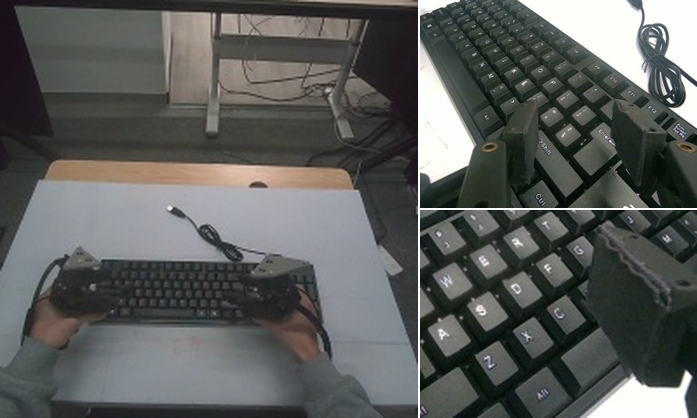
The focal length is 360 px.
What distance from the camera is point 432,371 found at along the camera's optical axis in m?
0.129

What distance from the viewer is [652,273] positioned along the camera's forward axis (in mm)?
88

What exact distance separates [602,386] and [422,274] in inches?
3.46

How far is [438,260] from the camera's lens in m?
0.147

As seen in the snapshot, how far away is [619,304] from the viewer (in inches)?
3.85

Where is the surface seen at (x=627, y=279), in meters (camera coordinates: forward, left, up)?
(0.093, -0.016, 0.009)

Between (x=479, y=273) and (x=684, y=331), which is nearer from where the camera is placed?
(x=684, y=331)

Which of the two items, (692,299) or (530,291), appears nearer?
(692,299)

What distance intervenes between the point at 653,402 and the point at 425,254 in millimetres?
122

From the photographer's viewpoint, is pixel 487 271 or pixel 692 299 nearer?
pixel 692 299

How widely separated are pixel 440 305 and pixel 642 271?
0.085 meters

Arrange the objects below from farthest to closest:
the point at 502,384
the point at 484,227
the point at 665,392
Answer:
the point at 665,392 > the point at 484,227 > the point at 502,384

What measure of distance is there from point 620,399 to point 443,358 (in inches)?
3.27

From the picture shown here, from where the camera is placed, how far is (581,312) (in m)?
0.163

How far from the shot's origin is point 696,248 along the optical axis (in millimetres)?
204

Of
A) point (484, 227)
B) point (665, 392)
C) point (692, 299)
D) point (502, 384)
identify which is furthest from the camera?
point (665, 392)

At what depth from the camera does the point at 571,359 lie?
0.151m

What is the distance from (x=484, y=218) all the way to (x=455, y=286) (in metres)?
0.038

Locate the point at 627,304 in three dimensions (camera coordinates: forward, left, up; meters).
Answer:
(0.094, -0.016, 0.003)

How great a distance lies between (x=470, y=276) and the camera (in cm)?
15.1

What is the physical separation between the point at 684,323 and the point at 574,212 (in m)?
0.109

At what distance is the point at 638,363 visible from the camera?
0.091 m

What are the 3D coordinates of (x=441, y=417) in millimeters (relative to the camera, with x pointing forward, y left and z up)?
(124, 41, -37)
